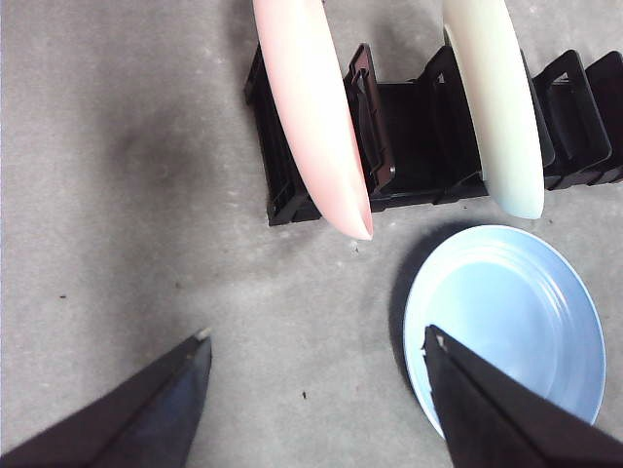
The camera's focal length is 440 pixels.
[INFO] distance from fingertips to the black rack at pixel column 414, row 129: 32.7 cm.
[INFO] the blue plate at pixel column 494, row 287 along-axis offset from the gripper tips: 25.5 cm.
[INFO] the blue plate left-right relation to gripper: Right.
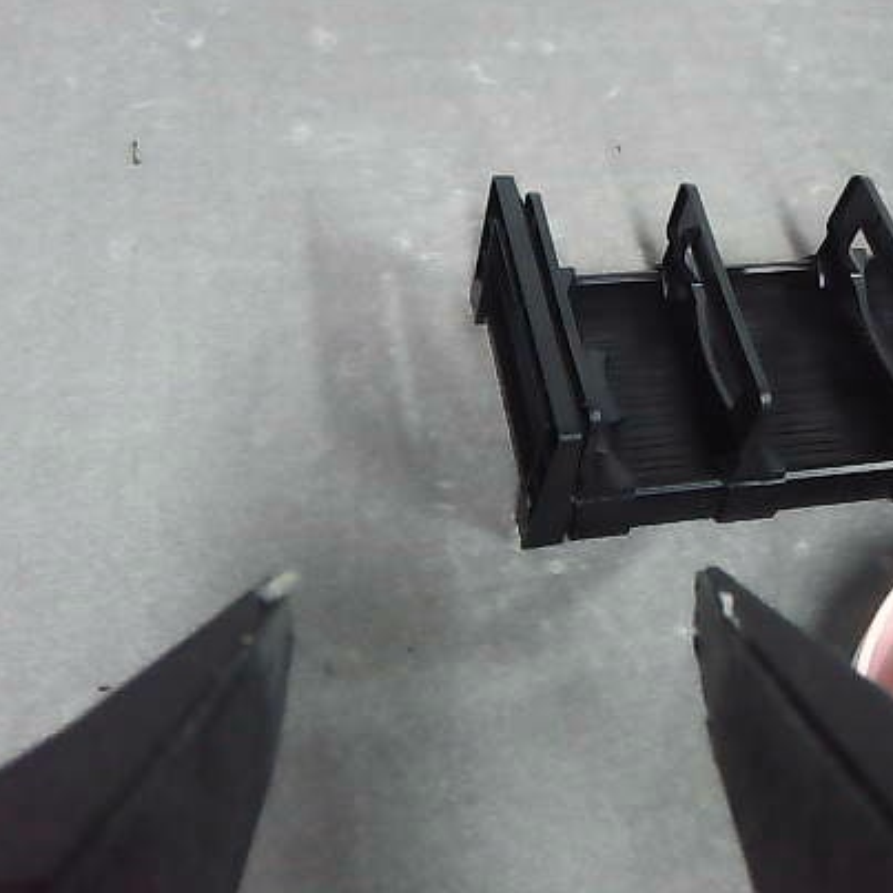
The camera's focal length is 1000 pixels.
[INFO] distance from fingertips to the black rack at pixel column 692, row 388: 31.8 cm.
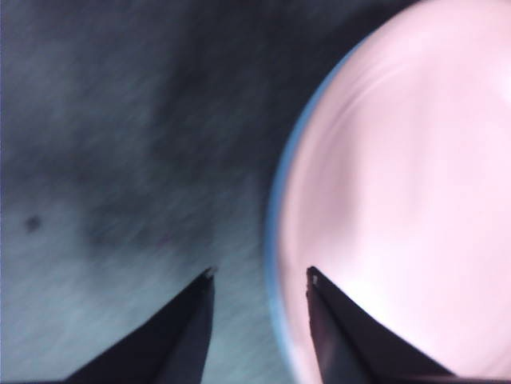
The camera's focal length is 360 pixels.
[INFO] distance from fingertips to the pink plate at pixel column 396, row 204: 6.8 cm.
